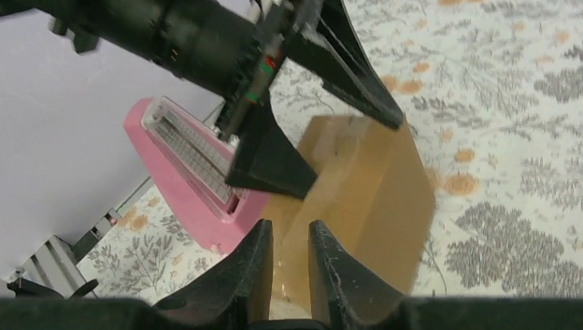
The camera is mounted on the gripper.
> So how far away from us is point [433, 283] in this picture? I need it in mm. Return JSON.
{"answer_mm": 364}
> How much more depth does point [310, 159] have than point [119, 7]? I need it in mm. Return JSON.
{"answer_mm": 84}
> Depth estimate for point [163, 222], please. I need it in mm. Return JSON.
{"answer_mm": 575}
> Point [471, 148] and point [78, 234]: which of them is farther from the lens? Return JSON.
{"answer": "point [78, 234]"}
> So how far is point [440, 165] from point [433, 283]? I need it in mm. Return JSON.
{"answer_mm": 139}
